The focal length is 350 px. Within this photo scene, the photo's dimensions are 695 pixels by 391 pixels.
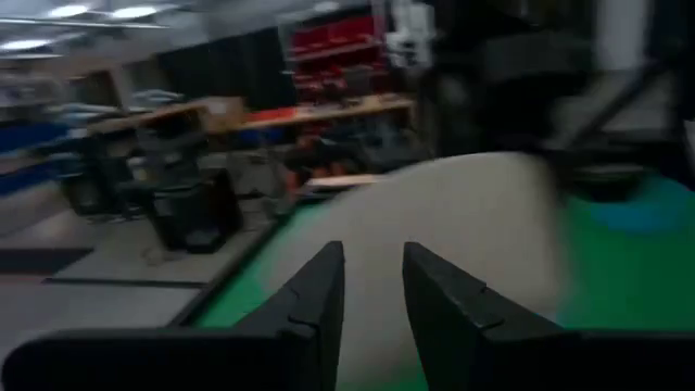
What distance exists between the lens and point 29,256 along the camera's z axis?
3.012m

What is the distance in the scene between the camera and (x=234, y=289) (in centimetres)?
56.1

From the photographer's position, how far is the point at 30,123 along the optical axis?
3.415 metres

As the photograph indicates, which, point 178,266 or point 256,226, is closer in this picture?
point 178,266

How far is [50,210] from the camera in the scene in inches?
149.30

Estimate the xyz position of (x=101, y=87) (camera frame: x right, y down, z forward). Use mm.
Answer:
(-2742, -1232, 3838)

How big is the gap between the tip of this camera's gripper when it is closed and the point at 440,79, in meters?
0.211

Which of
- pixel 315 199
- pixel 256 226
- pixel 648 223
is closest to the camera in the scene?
pixel 648 223

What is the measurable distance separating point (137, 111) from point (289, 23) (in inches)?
69.43

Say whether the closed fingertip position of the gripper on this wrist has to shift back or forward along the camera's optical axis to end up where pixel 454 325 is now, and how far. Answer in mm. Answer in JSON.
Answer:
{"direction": "back", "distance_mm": 40}

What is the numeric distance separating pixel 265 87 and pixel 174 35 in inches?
46.31

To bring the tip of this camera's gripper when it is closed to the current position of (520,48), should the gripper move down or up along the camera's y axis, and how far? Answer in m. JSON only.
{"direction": "up", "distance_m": 0.108}

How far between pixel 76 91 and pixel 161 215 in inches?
88.40

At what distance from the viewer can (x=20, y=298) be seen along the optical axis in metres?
2.370

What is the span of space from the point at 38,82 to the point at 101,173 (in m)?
1.255

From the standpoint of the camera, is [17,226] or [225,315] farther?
[17,226]

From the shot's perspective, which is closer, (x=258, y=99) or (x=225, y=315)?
(x=225, y=315)

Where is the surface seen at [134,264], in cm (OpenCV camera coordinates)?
(-157.9, 47.8, 255.0)

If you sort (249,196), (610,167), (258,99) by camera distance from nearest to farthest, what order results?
1. (610,167)
2. (249,196)
3. (258,99)

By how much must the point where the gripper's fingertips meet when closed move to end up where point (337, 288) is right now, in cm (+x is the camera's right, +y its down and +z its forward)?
(-1.3, 0.1, -3.0)

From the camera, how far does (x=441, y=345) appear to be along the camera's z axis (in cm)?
7.6

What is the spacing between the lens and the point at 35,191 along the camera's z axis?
3.728 m

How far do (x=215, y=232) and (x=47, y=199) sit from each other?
8.613 feet

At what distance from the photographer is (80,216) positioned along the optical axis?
3.746m

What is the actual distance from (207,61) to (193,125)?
894 mm

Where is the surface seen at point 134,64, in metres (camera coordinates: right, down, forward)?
(-2.469, -1.536, 3.979)

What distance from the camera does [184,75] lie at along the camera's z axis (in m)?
3.968
